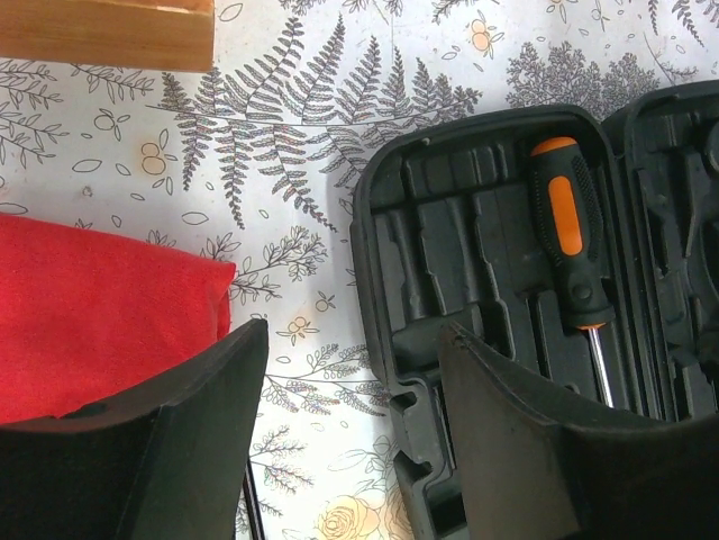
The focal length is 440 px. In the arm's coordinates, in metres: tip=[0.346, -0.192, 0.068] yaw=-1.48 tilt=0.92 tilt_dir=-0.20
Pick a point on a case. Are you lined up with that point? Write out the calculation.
Case: at (447, 250)
Going straight down, the gripper lands at: (309, 314)
Offset right in the picture ≈ 0.058 m
Offset up in the picture ≈ 0.030 m
Picture right, in the arm's axes = (cos(yaw), sin(yaw)) = (cos(-1.48), sin(-1.48)) = (0.091, -0.996)
Picture up, in the arm's axes = (-sin(yaw), cos(yaw)) = (0.996, 0.091)
Move = offset right × picture right + offset up × picture up = 0.058 × (0.091, -0.996) + 0.030 × (0.996, 0.091) = (0.035, -0.055) m
Target = tip + move = (0.346, -0.192) + (0.035, -0.055) = (0.381, -0.247) m
Distance to move = √(0.035² + (-0.055)²) = 0.065 m
Lined up (within 0.02 m)? 0.065 ≥ 0.02, so no
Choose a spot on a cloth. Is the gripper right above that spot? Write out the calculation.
Cloth: at (103, 312)
Going straight down, the gripper lands at: (309, 314)
Offset right in the picture ≈ -0.081 m
Offset up in the picture ≈ 0.005 m
Picture right, in the arm's axes = (cos(yaw), sin(yaw)) = (cos(-1.48), sin(-1.48)) = (0.091, -0.996)
Picture up, in the arm's axes = (-sin(yaw), cos(yaw)) = (0.996, 0.091)
Move = offset right × picture right + offset up × picture up = -0.081 × (0.091, -0.996) + 0.005 × (0.996, 0.091) = (-0.002, 0.081) m
Target = tip + move = (0.346, -0.192) + (-0.002, 0.081) = (0.344, -0.111) m
Distance to move = √((-0.002)² + 0.081²) = 0.081 m
Lined up (within 0.02 m)? 0.081 ≥ 0.02, so no
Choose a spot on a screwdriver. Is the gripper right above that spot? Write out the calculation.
Screwdriver: at (565, 203)
Going straight down, the gripper lands at: (309, 314)
Offset right in the picture ≈ 0.118 m
Offset up in the picture ≈ 0.053 m
Picture right, in the arm's axes = (cos(yaw), sin(yaw)) = (cos(-1.48), sin(-1.48)) = (0.091, -0.996)
Picture up, in the arm's axes = (-sin(yaw), cos(yaw)) = (0.996, 0.091)
Move = offset right × picture right + offset up × picture up = 0.118 × (0.091, -0.996) + 0.053 × (0.996, 0.091) = (0.064, -0.113) m
Target = tip + move = (0.346, -0.192) + (0.064, -0.113) = (0.410, -0.305) m
Distance to move = √(0.064² + (-0.113)²) = 0.130 m
Lined up (within 0.02 m)? 0.130 ≥ 0.02, so no
